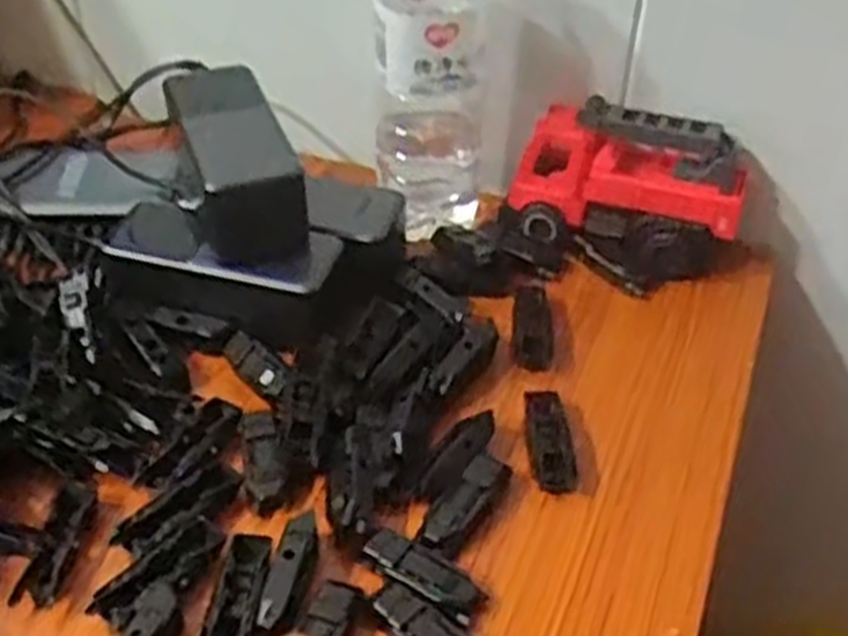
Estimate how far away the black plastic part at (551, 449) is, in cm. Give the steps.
Opposite edges: (541, 390), (559, 495)
Physical size ≈ 5.6 cm
Size in the image = √((559 - 541)² + (495 - 390)²) = 107 px
Focal length ≈ 1030 px
Distance from the camera = focal length × physical size / size in the image = 1030 × 5.6 / 107 = 53.9 cm
